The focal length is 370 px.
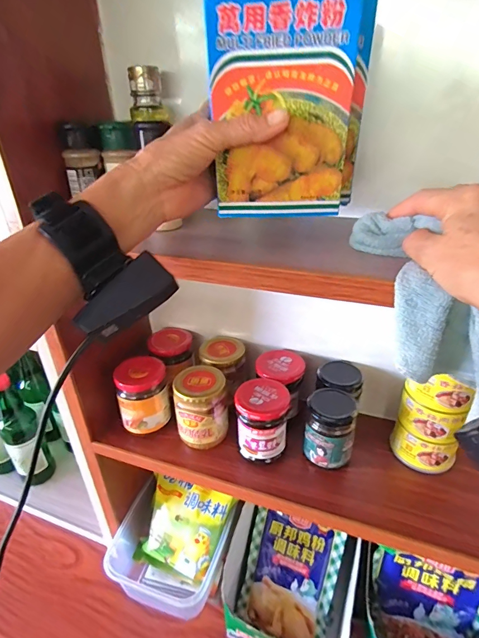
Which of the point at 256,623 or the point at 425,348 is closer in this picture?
the point at 425,348

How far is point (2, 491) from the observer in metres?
0.749

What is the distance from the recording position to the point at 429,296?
246mm

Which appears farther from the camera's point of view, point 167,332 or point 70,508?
point 70,508

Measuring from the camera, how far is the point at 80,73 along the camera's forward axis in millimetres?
393

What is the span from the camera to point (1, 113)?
32.4cm

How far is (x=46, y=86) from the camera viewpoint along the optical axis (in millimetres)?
356

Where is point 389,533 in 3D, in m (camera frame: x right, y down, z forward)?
(0.169, 0.242, 0.422)

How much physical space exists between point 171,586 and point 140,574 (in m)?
0.055

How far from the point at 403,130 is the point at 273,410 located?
32.2cm

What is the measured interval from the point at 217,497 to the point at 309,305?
342mm

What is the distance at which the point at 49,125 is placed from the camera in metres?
0.367

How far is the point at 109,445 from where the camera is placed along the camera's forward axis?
50.2 centimetres

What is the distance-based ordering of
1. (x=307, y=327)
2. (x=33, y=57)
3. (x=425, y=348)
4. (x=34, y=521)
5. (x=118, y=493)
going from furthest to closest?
(x=34, y=521) → (x=118, y=493) → (x=307, y=327) → (x=33, y=57) → (x=425, y=348)

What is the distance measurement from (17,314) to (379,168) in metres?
0.359

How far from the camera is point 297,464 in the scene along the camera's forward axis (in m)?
0.469

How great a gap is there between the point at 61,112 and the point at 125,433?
0.387 meters

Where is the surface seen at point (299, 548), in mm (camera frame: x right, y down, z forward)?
(90, 343, 558)

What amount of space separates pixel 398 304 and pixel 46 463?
0.742 m

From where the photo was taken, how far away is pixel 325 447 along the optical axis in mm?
431

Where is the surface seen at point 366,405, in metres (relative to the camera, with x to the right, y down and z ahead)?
(0.179, 0.122, 0.528)

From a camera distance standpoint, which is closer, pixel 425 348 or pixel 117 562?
pixel 425 348

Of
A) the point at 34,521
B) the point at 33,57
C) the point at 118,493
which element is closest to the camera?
the point at 33,57
